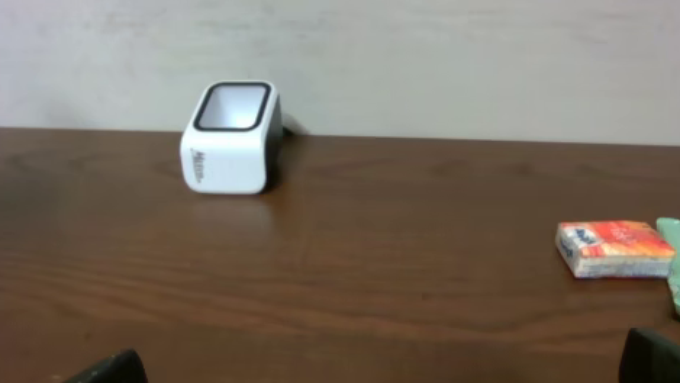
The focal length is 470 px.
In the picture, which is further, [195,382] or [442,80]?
[442,80]

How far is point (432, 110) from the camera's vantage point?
585 mm

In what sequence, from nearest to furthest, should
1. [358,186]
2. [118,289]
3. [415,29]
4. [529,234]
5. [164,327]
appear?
[164,327] → [118,289] → [529,234] → [358,186] → [415,29]

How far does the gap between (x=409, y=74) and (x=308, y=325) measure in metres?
0.350

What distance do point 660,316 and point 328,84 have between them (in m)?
0.430

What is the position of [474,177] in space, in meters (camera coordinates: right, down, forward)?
(0.149, -0.015, 0.510)

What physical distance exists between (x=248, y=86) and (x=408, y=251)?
0.873 ft

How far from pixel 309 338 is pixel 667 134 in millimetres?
507

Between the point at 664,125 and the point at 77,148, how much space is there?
0.736 meters

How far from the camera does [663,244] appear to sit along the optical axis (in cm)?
34.5

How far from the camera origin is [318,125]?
24.54 inches

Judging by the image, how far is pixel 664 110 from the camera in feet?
1.752

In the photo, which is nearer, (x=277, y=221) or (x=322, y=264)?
(x=322, y=264)

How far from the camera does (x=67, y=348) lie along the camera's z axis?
326 millimetres

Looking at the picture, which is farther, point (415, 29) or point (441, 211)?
point (415, 29)

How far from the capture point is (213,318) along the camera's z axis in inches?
13.55

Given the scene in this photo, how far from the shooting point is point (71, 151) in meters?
0.623

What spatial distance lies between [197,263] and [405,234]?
0.181 m

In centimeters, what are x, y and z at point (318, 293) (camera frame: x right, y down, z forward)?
(-1.6, 7.9, 36.1)

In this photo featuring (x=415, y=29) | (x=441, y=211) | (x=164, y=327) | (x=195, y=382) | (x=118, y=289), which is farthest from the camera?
(x=415, y=29)

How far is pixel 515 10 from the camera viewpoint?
51.2 cm

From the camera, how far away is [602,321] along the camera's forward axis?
1.037ft

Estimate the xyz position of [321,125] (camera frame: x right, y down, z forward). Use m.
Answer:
(-0.023, -0.086, 0.622)
